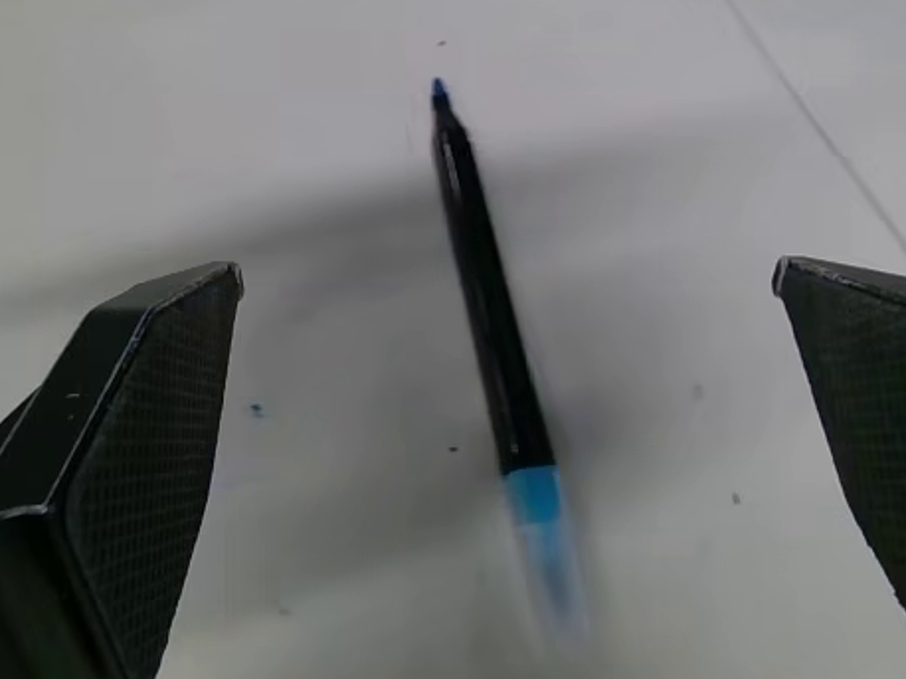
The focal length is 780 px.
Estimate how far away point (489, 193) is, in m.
0.219
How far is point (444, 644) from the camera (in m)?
0.154
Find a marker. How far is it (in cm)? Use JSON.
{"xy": [527, 458], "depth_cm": 18.0}
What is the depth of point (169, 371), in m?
0.078
